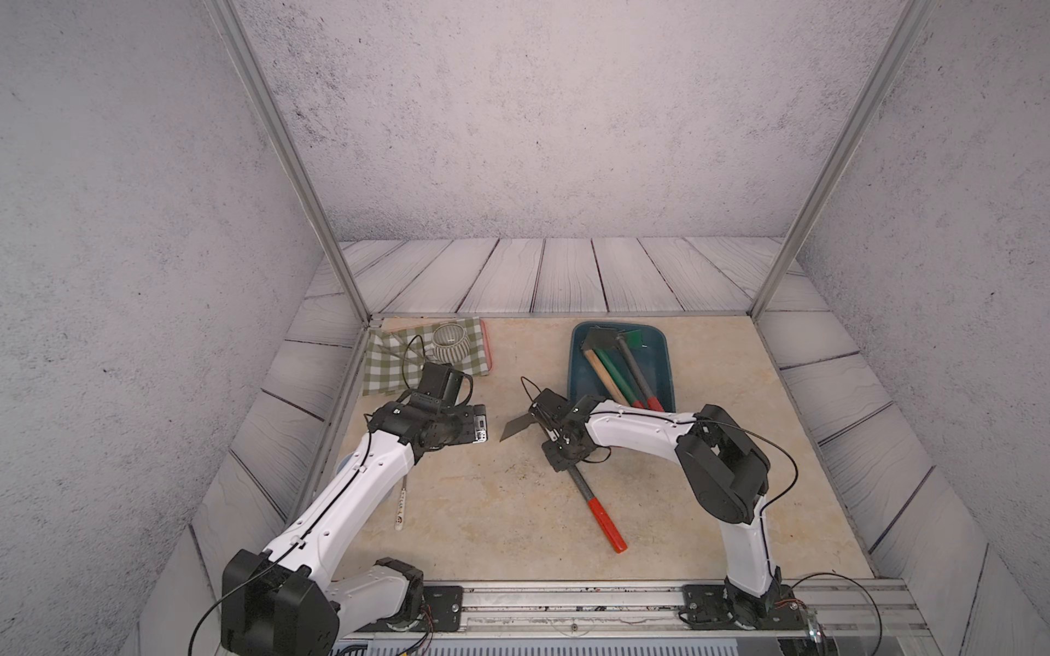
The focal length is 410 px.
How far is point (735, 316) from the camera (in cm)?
125.4
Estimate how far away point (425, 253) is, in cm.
111.0
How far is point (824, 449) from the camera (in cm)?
98.3
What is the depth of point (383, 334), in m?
1.164
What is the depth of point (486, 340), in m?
1.168
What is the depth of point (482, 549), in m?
0.822
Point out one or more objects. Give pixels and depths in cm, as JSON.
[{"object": "green white checkered cloth", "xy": [395, 355], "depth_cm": 112.6}, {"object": "striped ceramic cup", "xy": [451, 344], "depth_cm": 106.2}]
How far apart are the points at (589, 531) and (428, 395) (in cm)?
46.2
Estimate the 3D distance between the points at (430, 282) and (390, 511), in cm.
61.9
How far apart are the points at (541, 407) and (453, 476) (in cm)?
30.3
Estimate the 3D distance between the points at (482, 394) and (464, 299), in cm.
32.6
